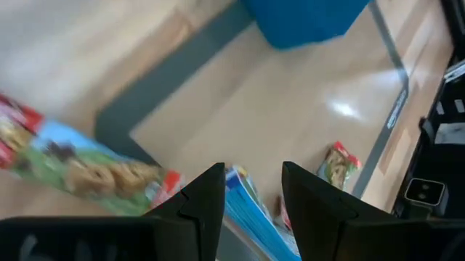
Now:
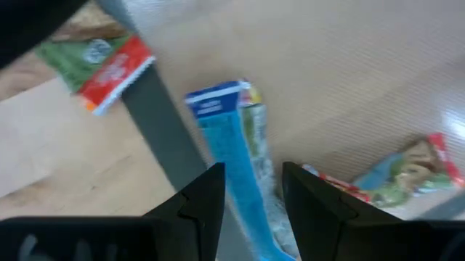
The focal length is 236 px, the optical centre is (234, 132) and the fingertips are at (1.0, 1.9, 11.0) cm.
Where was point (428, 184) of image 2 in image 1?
[346, 174]
